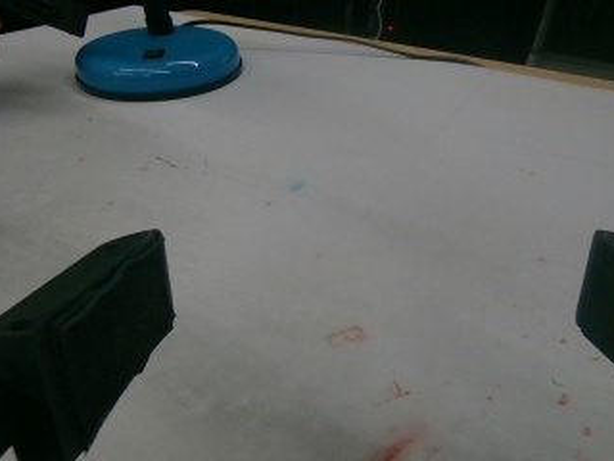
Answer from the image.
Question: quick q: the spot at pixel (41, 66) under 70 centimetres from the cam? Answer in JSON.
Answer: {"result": true}

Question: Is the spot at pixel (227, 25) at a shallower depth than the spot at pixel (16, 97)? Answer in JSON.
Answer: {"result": false}

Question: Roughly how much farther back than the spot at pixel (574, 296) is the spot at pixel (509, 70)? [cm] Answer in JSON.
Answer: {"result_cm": 22.3}

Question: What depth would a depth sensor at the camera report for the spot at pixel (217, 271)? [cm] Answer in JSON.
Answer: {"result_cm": 18.5}

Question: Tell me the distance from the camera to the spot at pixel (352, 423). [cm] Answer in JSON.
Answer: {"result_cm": 12.9}

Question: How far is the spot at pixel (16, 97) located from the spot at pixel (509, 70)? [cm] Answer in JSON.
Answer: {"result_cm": 43.2}

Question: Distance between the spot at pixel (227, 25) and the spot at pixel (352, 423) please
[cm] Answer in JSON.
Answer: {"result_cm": 51.3}

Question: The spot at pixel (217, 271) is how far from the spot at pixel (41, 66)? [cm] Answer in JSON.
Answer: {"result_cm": 35.6}

